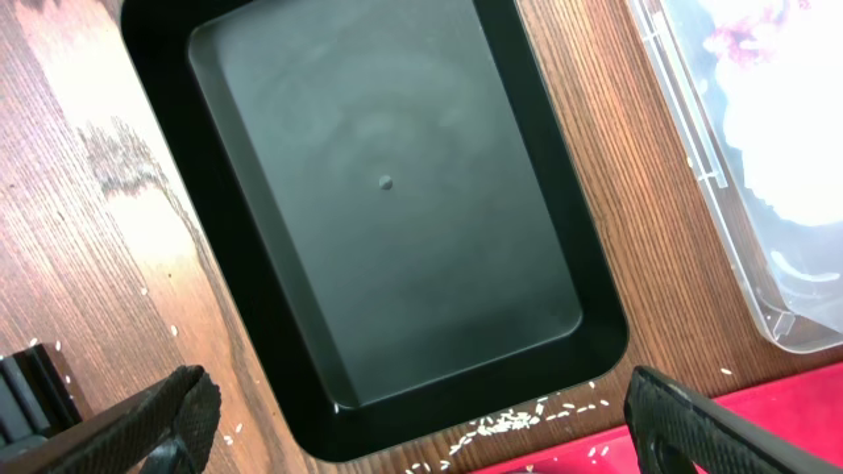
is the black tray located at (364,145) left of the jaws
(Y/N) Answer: Y.
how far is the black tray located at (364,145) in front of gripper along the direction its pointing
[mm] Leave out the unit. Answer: 180
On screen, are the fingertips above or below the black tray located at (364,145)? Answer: Below.
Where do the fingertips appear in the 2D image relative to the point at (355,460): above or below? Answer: Above.
